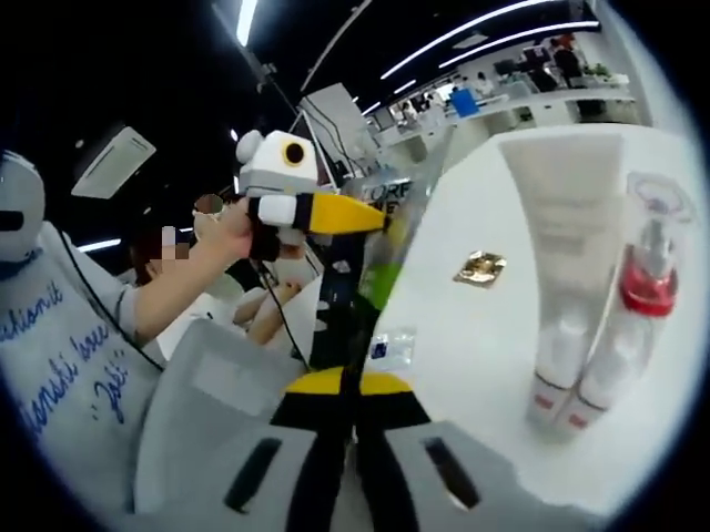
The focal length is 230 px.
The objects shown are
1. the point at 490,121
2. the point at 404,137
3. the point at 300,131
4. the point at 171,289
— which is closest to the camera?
the point at 171,289

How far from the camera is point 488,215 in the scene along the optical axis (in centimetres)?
37.3

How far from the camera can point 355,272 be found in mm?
157

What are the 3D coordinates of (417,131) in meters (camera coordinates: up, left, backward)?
(1.808, -0.886, -2.706)

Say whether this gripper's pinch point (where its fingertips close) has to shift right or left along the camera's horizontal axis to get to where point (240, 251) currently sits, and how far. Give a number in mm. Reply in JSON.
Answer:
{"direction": "left", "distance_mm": 134}

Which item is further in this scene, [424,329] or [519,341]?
[424,329]

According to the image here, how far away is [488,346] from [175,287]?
348 millimetres

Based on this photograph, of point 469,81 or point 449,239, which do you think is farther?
point 469,81

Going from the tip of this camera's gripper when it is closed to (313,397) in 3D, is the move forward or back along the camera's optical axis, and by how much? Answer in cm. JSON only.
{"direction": "back", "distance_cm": 5.1}

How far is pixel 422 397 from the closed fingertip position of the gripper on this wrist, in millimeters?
111

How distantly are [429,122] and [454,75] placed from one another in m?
2.714

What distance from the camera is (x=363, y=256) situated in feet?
0.499

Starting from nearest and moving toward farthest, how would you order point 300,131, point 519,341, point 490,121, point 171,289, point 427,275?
point 519,341
point 171,289
point 427,275
point 300,131
point 490,121

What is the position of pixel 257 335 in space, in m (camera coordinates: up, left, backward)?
(-0.258, 0.343, -0.771)

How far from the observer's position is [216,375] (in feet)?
0.702

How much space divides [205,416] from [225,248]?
0.184 m

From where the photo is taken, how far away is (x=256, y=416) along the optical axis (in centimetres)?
21.3

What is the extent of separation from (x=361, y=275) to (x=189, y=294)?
212mm

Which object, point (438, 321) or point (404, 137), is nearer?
point (438, 321)

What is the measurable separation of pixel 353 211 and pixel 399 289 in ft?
0.771

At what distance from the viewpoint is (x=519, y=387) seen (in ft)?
0.457

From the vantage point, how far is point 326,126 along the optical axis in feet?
12.767

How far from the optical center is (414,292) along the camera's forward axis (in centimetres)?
33.0

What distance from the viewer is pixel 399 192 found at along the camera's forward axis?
13.1 cm

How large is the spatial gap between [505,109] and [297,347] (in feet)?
8.470

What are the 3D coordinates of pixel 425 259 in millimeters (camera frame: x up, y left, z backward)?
(8, -123, -378)

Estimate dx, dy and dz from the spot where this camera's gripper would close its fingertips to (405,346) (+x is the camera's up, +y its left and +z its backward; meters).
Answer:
(-0.041, -0.051, -0.128)
